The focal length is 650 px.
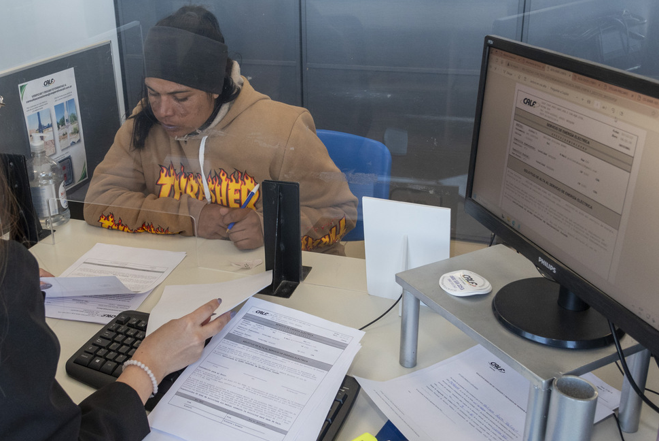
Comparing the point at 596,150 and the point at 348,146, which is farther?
the point at 348,146

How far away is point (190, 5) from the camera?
1.54m

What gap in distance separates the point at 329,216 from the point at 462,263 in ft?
1.77

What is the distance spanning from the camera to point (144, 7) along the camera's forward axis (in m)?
1.54

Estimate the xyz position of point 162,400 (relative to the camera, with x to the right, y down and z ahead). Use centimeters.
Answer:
(-25, 27, 98)

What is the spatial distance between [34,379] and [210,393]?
1.09 feet

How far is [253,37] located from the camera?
1.69 m

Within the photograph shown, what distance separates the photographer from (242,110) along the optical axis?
1.52 meters

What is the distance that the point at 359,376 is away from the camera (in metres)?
1.06

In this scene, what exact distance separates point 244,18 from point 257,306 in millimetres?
819

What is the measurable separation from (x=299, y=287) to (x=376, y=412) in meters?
0.39

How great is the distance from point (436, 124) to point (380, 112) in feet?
0.58

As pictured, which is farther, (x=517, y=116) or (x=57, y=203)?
(x=57, y=203)

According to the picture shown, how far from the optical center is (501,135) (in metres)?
1.04

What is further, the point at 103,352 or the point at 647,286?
the point at 103,352

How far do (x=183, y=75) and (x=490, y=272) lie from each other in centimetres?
84

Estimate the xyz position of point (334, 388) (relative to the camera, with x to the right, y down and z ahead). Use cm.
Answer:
(1, 25, 100)

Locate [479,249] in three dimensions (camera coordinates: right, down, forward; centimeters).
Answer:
(27, 5, 119)

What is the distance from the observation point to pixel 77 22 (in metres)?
1.61

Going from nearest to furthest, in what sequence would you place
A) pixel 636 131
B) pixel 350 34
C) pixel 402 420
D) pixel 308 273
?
pixel 636 131
pixel 402 420
pixel 308 273
pixel 350 34

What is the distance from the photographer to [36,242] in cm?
150

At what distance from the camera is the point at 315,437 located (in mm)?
912

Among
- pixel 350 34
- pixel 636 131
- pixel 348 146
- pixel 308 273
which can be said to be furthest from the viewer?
pixel 350 34
